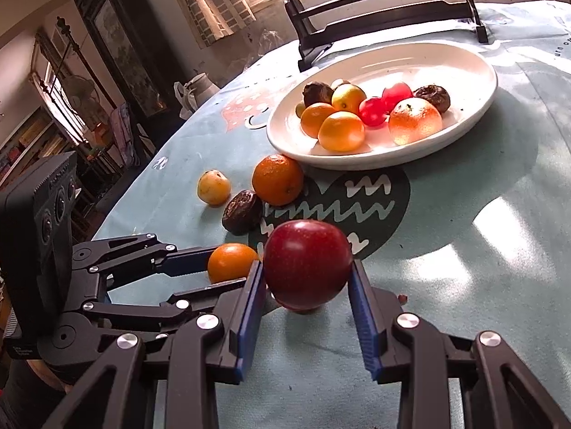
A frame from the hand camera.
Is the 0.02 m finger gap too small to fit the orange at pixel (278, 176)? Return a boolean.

true

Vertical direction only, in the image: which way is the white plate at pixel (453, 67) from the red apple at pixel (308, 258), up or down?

up

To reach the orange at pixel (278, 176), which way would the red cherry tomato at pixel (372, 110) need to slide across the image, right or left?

left

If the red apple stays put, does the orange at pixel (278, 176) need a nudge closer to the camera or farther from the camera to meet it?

closer

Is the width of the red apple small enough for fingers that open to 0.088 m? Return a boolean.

true

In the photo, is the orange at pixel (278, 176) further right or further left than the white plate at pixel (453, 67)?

left

